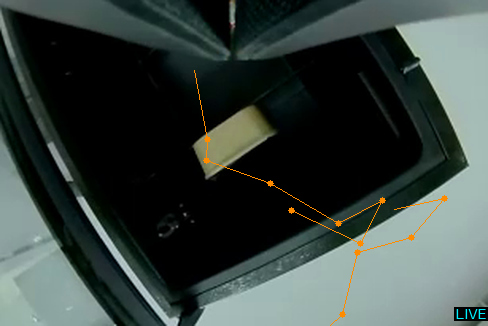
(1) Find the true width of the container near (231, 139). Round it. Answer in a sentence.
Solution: A grasp on the container near (231, 139) requires a jaw opening of about 0.05 meters.
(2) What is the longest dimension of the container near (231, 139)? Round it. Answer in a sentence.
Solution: In the real world, the longest dimension of the container near (231, 139) is about 0.10 meters.
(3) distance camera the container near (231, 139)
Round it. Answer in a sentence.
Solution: The container near (231, 139) appears at a camera distance of 0.29 meters.
